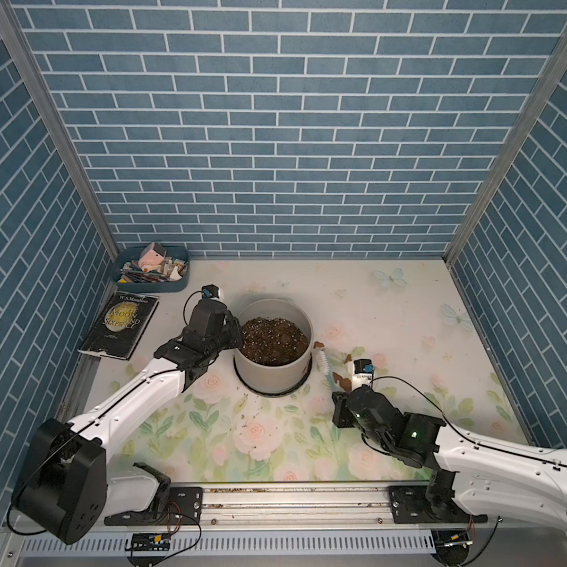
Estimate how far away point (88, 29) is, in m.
0.745
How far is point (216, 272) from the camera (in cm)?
120.5
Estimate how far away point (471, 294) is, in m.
1.162
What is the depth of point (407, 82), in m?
0.826
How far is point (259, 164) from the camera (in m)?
0.990
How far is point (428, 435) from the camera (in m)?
0.587
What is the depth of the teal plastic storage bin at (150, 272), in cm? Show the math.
Edges: (150, 253), (150, 291)
True span ≈ 12.5 cm
Span in pixels = 291 - 253 = 38 px
Focal length ≈ 350 px
Depth = focal length * true span / span in pixels = 350 * 12.5 / 38 = 115.1 cm
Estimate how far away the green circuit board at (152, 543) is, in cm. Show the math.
Edges: (133, 543), (170, 543)
True span ≈ 8.1 cm
Span in pixels = 170 - 133 = 37 px
Depth = focal length * true span / span in pixels = 350 * 8.1 / 37 = 76.6 cm
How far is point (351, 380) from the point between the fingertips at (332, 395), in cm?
10.3
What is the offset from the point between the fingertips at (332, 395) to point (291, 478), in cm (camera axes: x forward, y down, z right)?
-4.7, 17.6, -10.0
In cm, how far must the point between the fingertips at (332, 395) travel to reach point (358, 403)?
20.9
